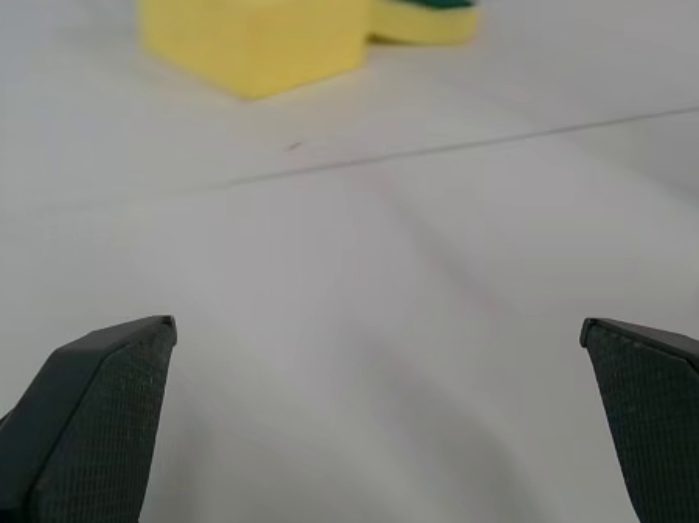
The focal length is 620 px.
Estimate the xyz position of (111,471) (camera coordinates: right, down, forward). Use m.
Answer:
(-0.029, 0.025, 0.072)

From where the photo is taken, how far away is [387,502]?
0.138 meters

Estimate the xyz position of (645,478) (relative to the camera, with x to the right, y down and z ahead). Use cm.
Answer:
(4.0, 2.9, 8.1)

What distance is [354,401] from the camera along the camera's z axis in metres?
0.162

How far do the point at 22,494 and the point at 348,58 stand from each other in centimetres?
34.3

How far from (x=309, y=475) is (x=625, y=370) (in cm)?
7.8

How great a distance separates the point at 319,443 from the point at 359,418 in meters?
0.014

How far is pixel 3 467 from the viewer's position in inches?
2.28

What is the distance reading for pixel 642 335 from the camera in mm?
89

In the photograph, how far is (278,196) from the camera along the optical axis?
246mm

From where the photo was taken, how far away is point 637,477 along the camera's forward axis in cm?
8.4

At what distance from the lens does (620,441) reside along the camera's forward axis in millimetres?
91

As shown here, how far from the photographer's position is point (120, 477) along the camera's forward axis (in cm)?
7.4

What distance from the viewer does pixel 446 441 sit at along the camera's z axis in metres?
0.154

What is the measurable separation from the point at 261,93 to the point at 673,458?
28.4 cm

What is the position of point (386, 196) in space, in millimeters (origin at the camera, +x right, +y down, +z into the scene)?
(15, -27, 256)

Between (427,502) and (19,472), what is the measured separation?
0.337 feet

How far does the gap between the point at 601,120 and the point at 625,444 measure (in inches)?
12.07
